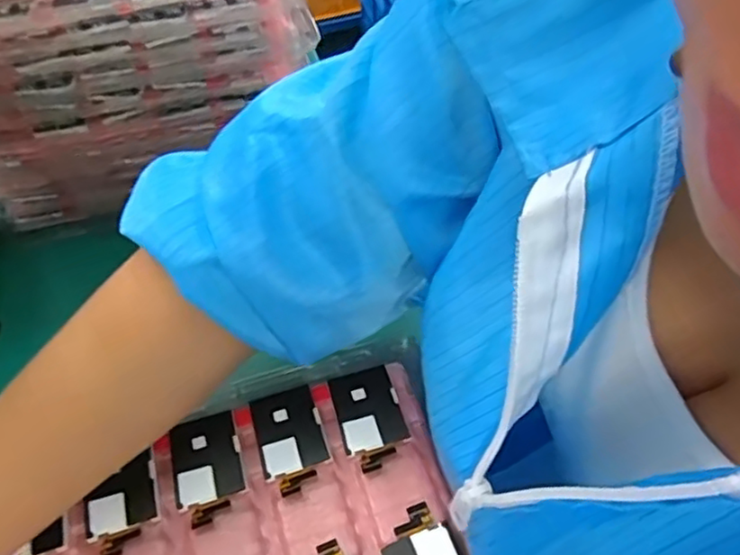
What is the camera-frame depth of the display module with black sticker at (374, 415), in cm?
34.3
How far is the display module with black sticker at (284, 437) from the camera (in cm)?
33.8
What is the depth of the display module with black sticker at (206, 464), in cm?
32.9
